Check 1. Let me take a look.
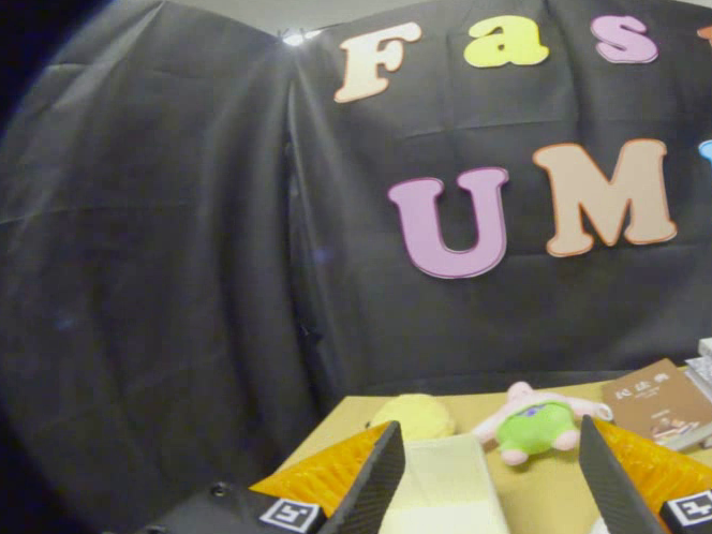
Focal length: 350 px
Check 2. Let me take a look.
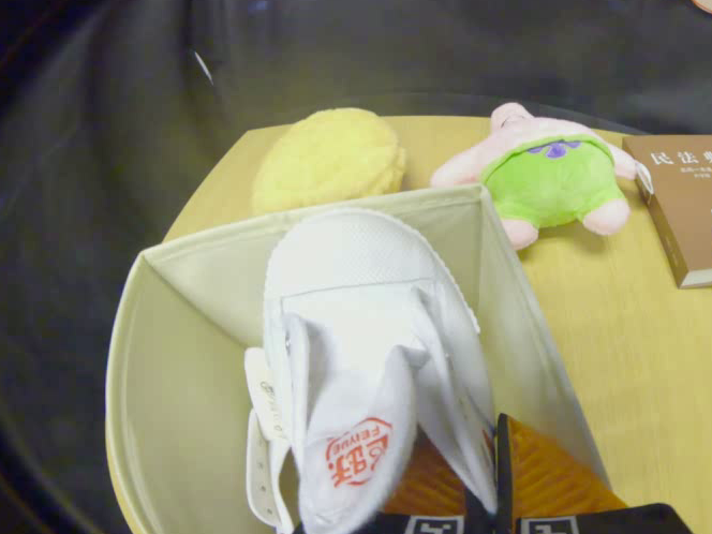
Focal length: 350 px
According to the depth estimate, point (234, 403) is 237 mm from the camera.
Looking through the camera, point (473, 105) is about 636 mm away.
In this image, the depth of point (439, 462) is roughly 91 mm.
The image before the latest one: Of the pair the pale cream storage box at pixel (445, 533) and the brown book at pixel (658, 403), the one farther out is the brown book.
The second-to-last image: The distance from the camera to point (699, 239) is 575 mm.
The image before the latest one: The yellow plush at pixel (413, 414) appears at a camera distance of 564 mm.
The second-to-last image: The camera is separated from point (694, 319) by 600 mm.
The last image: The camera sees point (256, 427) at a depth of 234 mm.
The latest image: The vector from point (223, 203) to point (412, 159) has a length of 282 mm.
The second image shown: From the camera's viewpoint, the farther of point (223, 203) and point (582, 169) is point (223, 203).
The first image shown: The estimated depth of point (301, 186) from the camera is 1065 mm.
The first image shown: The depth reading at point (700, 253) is 578 mm.
